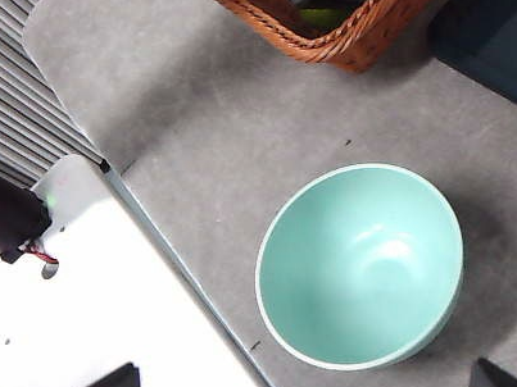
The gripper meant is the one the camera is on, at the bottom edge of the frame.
how much to nudge the hand left or right for the teal bowl near (359,264)
Reply in plain English.
=> About 0.035 meters to the right.
How far does the hand need to go straight ahead to be even with the teal bowl near (359,264)? Reply in plain English.
=> Approx. 0.236 meters.
